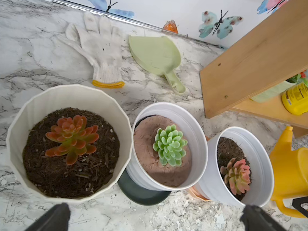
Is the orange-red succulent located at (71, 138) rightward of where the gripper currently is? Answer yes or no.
no
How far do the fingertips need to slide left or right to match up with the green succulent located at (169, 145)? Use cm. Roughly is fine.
It's 2 cm to the right.
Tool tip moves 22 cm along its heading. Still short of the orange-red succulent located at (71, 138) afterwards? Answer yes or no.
no
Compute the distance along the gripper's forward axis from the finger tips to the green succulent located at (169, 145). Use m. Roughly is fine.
0.17 m more.
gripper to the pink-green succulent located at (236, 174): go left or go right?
Right, judging by the image.
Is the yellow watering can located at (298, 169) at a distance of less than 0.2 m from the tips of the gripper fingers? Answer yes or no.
no
